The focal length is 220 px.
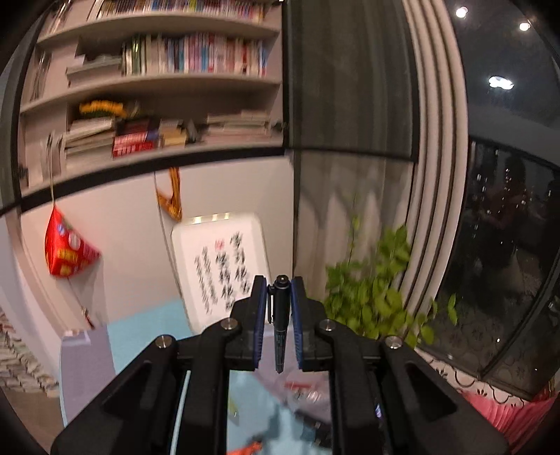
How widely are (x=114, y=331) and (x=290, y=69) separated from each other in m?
1.041

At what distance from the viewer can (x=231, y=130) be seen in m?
0.776

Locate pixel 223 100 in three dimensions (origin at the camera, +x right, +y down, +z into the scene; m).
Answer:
(-0.270, -0.596, 0.850)

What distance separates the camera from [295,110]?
767mm

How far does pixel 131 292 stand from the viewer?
57.7 cm

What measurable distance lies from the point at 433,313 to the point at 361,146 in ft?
2.005

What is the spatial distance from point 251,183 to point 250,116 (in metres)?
0.304

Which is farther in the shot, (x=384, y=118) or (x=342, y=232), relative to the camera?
(x=342, y=232)

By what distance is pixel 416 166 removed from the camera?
1.769ft

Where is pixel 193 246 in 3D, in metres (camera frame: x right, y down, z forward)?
(-0.178, 0.036, 0.408)

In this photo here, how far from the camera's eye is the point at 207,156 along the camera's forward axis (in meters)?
0.656

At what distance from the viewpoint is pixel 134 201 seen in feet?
1.716

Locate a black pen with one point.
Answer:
(281,315)

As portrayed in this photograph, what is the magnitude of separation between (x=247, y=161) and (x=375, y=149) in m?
0.433

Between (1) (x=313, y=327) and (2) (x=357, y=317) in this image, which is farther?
(2) (x=357, y=317)

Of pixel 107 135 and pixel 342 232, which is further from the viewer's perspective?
pixel 342 232

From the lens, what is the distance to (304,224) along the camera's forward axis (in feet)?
3.312

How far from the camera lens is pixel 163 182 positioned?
566mm
